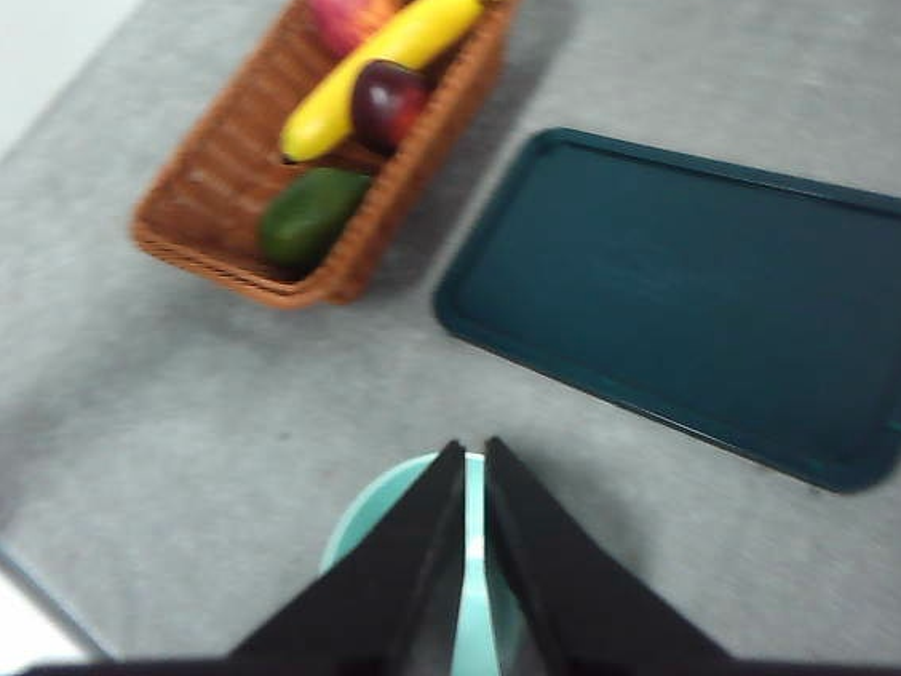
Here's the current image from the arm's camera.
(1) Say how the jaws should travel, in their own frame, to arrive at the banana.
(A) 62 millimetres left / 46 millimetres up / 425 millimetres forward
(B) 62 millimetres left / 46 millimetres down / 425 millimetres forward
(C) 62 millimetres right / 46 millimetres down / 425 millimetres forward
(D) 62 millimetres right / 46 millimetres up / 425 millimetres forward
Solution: (A)
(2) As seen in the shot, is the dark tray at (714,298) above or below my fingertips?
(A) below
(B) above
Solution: (B)
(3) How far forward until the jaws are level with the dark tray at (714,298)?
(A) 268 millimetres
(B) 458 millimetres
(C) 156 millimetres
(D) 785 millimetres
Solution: (A)
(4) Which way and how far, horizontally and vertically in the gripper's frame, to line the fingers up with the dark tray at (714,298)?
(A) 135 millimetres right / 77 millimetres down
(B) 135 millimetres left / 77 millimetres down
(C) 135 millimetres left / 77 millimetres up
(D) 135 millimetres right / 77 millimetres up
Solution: (A)
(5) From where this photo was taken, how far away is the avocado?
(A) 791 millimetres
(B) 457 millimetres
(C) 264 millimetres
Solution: (B)
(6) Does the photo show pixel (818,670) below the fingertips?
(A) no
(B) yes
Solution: (B)
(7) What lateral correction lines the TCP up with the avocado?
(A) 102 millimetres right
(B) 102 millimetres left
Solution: (B)
